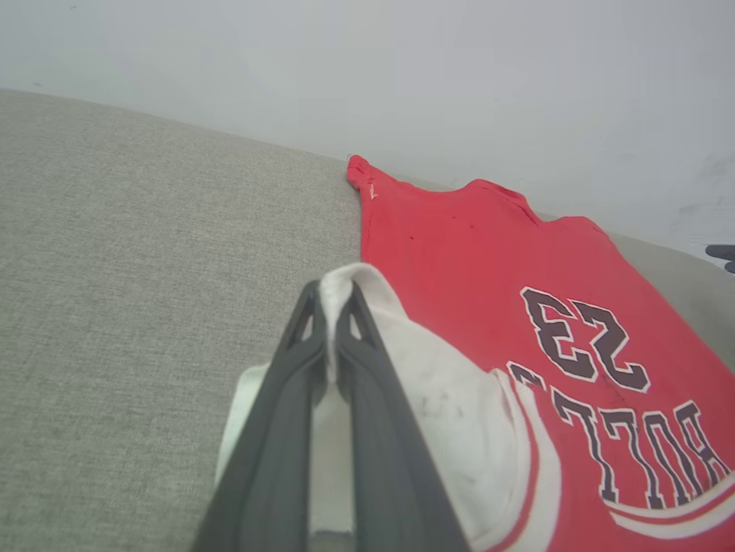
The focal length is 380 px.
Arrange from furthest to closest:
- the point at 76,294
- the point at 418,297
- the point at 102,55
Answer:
the point at 102,55
the point at 418,297
the point at 76,294

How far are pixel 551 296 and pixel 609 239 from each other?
0.214 m

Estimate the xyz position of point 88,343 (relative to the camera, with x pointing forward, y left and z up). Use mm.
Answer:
(166, 131, -32)

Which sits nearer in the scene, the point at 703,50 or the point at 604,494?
the point at 604,494

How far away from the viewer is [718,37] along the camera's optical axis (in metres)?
0.530

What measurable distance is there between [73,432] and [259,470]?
136mm

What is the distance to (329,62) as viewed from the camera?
0.491 meters

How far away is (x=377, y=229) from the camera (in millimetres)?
306

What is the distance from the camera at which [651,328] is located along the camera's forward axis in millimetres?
341

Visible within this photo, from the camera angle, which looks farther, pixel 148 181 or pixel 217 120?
pixel 217 120

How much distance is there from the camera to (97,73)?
460 millimetres

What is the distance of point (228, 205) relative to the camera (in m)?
0.274

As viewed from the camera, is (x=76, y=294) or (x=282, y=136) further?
(x=282, y=136)

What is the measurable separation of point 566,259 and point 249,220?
30.9cm

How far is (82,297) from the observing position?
181 millimetres

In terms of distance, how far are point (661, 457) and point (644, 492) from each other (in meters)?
0.035

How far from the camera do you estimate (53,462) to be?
0.434ft

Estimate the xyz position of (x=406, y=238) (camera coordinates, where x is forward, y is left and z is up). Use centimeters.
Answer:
(31.1, -3.1, 3.1)

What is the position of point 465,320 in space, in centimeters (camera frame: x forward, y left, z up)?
(26.1, -6.6, -3.0)

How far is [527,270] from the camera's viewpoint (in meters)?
0.340

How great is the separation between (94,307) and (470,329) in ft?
0.725

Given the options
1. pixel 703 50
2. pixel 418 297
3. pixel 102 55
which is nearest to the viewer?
pixel 418 297
